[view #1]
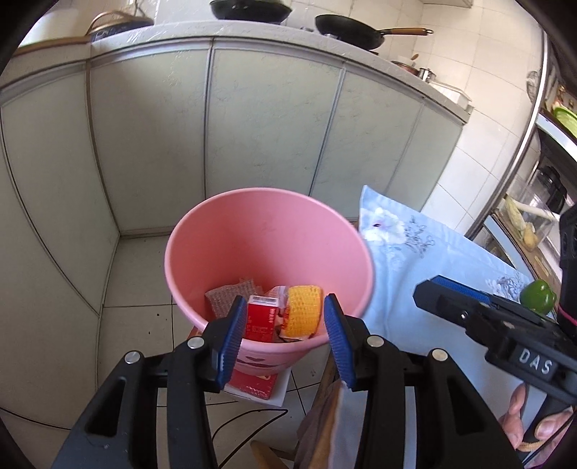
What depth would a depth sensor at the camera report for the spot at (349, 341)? around 8.0cm
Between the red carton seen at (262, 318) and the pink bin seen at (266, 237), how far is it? around 12.7cm
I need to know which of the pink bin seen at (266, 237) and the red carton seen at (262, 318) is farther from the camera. the pink bin
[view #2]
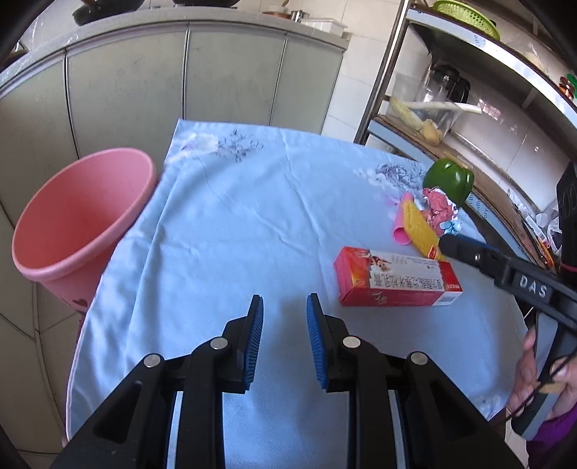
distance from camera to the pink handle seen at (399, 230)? around 24.0cm
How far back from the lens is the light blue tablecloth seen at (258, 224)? around 21.1cm
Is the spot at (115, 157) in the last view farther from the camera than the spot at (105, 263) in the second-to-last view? no
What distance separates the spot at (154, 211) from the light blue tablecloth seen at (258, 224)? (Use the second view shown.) around 10.3cm
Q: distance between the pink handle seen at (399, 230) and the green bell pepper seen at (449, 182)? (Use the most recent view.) around 17.0cm
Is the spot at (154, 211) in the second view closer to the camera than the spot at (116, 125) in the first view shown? yes
